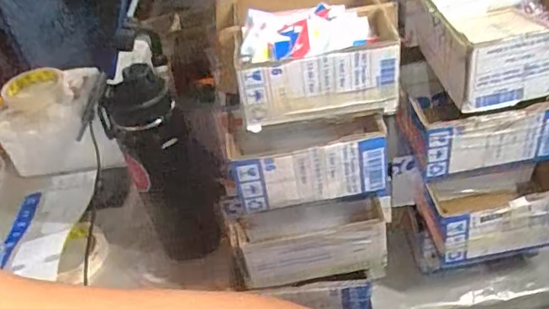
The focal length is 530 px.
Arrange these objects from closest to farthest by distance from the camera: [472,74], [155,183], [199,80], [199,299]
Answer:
1. [199,299]
2. [472,74]
3. [155,183]
4. [199,80]

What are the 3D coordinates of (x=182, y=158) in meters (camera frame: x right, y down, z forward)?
(-0.104, 0.004, 0.618)

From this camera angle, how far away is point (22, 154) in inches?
35.78

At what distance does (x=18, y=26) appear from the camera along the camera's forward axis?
5.512 feet

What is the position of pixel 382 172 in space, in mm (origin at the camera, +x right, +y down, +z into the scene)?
(107, 18, 522)

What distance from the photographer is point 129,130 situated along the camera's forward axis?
1.949ft

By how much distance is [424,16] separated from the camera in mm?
572

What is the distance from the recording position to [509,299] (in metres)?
0.617

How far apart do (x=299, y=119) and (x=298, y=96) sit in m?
0.031

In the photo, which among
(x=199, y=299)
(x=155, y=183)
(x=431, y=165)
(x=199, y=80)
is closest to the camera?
(x=199, y=299)

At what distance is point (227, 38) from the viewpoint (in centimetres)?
53.3

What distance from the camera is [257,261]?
0.545m

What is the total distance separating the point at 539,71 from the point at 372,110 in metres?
0.164

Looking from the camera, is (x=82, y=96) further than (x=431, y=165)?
Yes

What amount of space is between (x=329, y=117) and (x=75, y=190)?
0.524 metres

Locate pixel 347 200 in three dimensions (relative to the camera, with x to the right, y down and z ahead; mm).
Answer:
(80, 50, 578)

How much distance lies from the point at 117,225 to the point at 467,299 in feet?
1.645

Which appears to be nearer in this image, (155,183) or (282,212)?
(282,212)

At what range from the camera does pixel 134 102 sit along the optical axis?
0.579 m

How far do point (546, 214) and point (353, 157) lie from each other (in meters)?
0.212

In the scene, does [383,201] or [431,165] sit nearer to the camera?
[431,165]

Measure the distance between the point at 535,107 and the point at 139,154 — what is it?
1.402 ft

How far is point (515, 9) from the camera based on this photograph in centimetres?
56.8
